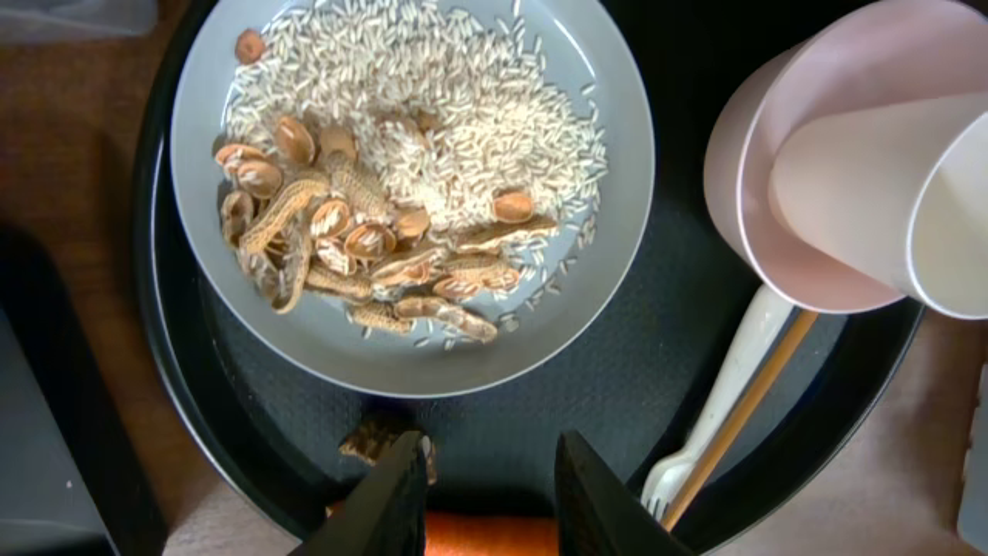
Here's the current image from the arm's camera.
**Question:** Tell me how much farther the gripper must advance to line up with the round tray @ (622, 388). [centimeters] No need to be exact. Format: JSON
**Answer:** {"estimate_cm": 14}

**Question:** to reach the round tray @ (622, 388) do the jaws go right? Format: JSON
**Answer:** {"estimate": true}

